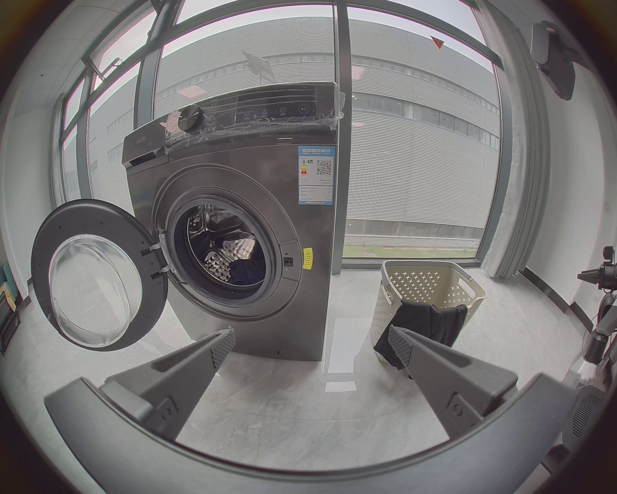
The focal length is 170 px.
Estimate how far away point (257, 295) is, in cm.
43.6
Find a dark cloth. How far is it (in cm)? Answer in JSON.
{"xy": [438, 324], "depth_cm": 38.5}
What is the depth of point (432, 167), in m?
0.94
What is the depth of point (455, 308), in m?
0.39
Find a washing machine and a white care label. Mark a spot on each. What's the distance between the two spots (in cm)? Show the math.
Washing machine: at (230, 177), depth: about 30.9 cm
White care label: at (316, 160), depth: about 28.3 cm
Offset across the image: about 17.5 cm
Depth offset = 30.9 - 28.3 = 2.6 cm
Total distance = sqrt(offset across the image^2 + depth offset^2) = sqrt(17.5^2 + 2.6^2) = 17.7 cm
